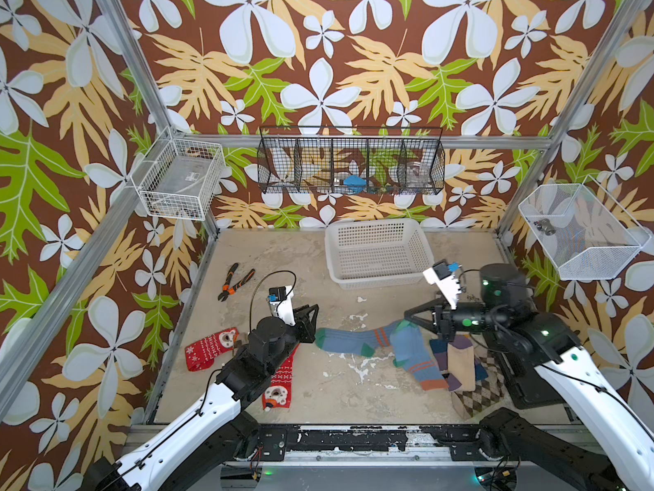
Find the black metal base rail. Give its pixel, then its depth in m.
(284, 444), 0.753 m
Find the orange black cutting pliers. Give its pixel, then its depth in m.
(227, 288), 1.043 m
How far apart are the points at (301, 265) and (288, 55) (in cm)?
64.8
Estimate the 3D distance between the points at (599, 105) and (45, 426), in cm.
143.6
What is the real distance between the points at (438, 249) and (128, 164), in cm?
102.1
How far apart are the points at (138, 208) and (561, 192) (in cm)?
124.6
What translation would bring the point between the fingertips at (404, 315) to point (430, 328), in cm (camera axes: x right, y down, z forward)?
4.4, 1.9, -3.8
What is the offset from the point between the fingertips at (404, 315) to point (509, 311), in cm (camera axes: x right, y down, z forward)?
14.5, -3.2, -14.1
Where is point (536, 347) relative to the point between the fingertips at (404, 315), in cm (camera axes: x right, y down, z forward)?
16.3, 1.5, -18.0
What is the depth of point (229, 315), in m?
0.989
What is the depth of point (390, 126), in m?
0.931
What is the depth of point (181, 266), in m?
1.033
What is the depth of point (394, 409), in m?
0.810
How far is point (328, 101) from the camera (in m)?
0.866
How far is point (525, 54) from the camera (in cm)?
78.0
